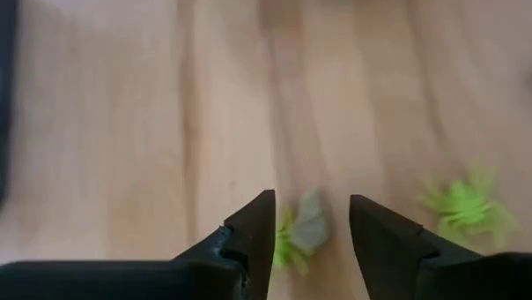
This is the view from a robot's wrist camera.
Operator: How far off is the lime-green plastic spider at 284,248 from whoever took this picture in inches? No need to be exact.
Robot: 4 inches
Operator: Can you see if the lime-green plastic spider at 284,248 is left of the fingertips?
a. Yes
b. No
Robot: a
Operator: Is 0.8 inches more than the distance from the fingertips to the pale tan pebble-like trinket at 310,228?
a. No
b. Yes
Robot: b
